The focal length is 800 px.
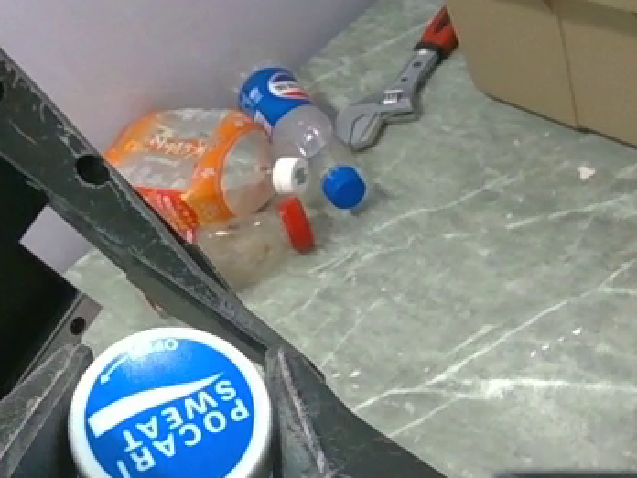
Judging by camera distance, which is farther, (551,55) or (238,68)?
(238,68)

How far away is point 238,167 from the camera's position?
25.45 inches

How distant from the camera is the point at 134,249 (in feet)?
0.662

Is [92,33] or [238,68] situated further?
[238,68]

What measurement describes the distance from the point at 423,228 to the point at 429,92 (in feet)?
0.514

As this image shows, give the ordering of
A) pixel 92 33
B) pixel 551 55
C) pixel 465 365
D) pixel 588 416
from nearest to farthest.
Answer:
1. pixel 588 416
2. pixel 465 365
3. pixel 551 55
4. pixel 92 33

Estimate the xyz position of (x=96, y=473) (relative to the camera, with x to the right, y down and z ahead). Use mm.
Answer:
(-31, 32, 105)

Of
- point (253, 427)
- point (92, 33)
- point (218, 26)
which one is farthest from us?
point (218, 26)

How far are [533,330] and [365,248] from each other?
0.486ft

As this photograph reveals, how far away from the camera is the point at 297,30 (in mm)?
819

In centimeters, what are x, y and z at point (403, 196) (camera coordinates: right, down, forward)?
(6.4, -3.3, 64.6)

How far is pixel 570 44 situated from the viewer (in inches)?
21.78

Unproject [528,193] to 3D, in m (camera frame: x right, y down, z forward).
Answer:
(0.150, -0.033, 0.607)

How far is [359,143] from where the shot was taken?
0.692 metres

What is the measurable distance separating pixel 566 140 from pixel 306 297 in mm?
227

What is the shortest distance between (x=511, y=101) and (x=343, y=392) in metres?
0.276

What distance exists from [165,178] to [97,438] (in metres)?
0.567

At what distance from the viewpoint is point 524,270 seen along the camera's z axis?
56.4cm

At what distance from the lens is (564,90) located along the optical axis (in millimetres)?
595

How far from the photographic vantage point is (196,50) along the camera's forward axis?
0.752 meters

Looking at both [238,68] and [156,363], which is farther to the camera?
[238,68]

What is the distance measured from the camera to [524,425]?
0.490 metres
